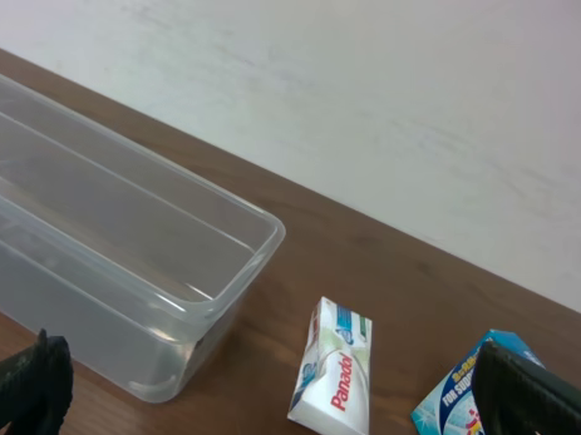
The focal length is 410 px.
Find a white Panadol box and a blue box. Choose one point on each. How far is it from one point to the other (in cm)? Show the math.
White Panadol box: at (334, 374), depth ≈ 28.7 cm
Blue box: at (463, 404), depth ≈ 28.0 cm
Difference in the image plane ≈ 9.1 cm
Depth difference = 28.7 - 28.0 = 0.7 cm
Distance = √(difference in the image plane² + depth difference²) = √(9.1² + 0.7²) = 9.1 cm
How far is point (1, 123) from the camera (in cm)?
36.8
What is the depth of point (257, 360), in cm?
31.7
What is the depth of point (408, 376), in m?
0.356
